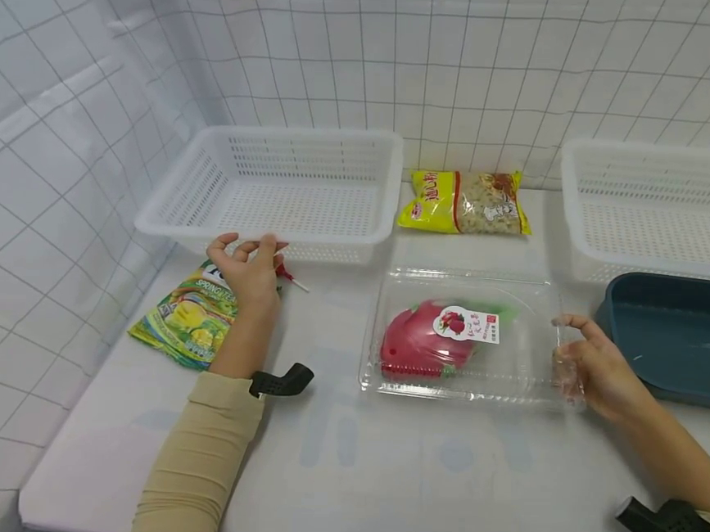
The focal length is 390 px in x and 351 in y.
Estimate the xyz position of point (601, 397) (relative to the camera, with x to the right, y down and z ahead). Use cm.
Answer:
(24.8, 14.7, 37.9)

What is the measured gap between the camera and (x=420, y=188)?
0.63 meters

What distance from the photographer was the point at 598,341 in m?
0.40

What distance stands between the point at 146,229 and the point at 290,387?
317 millimetres

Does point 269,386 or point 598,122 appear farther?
point 598,122

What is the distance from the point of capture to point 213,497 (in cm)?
36.5

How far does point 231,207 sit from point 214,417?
0.40 m

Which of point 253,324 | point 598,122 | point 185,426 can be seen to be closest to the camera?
point 185,426

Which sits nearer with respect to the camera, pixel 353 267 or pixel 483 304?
pixel 483 304

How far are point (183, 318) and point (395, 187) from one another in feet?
1.15

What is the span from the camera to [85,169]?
0.43m

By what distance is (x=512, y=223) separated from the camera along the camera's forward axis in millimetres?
582

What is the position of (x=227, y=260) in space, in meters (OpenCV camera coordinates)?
(-0.145, -0.007, 0.461)

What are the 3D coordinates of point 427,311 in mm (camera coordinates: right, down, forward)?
(80, 55, 427)

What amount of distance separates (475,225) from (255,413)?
415 millimetres

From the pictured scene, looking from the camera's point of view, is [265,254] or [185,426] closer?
[185,426]

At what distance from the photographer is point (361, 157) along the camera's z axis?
2.202 feet

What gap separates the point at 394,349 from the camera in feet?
1.33

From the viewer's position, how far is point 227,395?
15.69 inches

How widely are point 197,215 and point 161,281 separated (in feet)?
0.41

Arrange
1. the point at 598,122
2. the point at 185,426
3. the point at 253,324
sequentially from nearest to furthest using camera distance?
1. the point at 185,426
2. the point at 253,324
3. the point at 598,122

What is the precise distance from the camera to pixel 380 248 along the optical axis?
59.8 cm

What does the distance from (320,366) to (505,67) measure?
50.1cm
